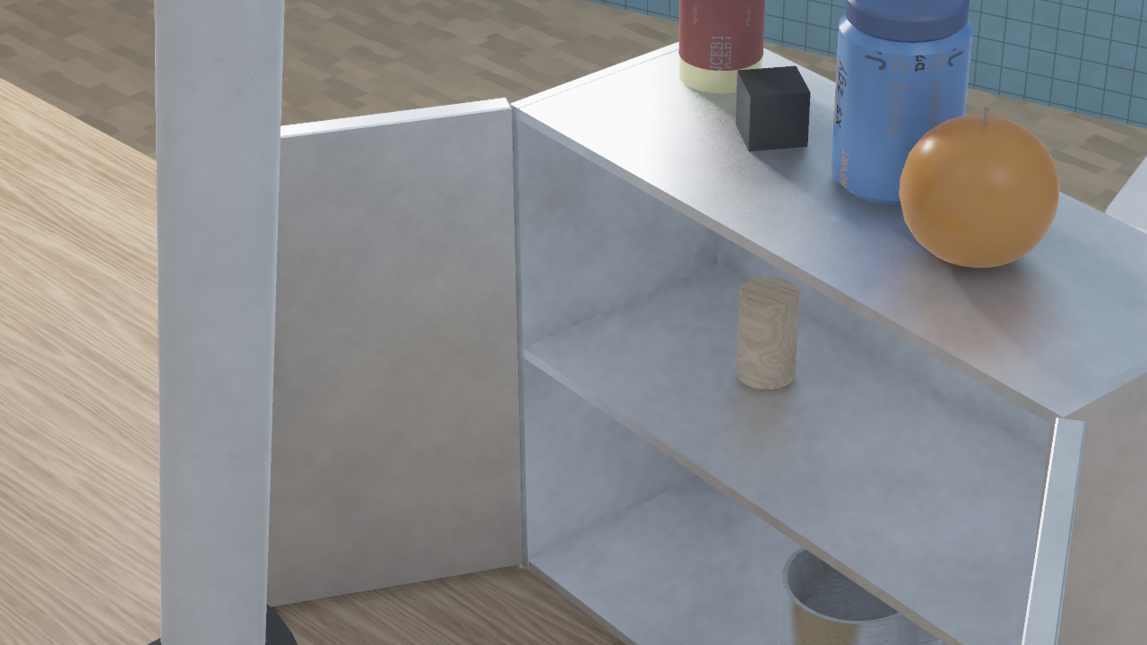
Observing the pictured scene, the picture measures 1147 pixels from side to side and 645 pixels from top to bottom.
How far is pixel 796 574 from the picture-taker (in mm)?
1459

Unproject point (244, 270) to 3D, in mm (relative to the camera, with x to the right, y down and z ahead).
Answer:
(-154, -24, 1107)

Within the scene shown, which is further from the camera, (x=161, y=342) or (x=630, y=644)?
(x=630, y=644)

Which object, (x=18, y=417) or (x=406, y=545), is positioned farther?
(x=18, y=417)

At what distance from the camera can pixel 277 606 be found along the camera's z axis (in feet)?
5.082

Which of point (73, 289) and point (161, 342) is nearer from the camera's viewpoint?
point (161, 342)

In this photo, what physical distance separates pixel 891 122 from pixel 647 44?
2889 mm

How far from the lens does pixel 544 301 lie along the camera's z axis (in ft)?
4.871

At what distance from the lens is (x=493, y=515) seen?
155.6cm

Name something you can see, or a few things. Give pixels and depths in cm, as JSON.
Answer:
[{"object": "cylinder", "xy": [767, 332], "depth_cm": 142.4}]

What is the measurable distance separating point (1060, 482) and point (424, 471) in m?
0.546

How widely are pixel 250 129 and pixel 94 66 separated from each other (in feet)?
10.197

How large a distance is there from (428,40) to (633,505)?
2613 millimetres

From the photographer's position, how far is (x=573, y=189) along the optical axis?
4.789 feet

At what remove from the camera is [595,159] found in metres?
1.356

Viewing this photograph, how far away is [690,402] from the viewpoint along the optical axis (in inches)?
56.58

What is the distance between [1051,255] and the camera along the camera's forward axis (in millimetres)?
1251

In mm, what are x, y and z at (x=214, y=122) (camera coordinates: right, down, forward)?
(-159, -89, 1049)
